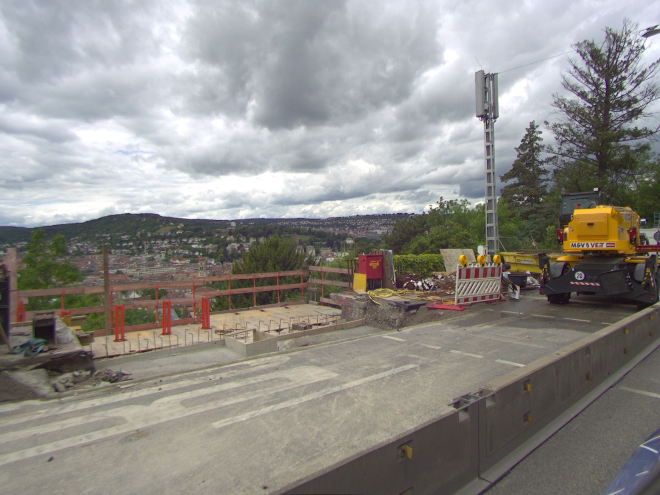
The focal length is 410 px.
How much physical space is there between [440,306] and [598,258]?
417 cm

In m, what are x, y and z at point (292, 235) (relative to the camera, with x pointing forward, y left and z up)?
(21.04, 1.92, 0.58)

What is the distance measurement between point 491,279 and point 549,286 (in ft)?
4.91

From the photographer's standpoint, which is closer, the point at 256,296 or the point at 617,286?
the point at 617,286

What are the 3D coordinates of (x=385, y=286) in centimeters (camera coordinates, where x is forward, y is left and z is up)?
(1287, -174, -117)

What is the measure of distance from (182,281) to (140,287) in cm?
106

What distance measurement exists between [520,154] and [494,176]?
21.5m

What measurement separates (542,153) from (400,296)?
102 ft

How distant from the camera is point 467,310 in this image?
9641 millimetres

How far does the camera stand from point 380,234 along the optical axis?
6599cm

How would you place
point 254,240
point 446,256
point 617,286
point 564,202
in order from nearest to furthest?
point 617,286 → point 564,202 → point 446,256 → point 254,240

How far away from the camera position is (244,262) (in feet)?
69.6

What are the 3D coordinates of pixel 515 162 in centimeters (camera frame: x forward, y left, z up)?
(3179, -1432, 633)

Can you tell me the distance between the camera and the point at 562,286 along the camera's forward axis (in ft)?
33.7

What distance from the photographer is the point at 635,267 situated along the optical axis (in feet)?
31.7

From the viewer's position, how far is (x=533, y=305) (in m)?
10.3

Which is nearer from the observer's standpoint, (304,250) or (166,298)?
(166,298)

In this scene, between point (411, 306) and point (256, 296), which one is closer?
point (411, 306)

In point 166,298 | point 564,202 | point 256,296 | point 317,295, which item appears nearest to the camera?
point 166,298

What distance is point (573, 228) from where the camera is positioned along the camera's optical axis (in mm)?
9943

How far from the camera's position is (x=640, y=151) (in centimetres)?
3049

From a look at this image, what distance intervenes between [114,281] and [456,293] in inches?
362

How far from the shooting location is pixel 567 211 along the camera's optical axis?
11726 mm
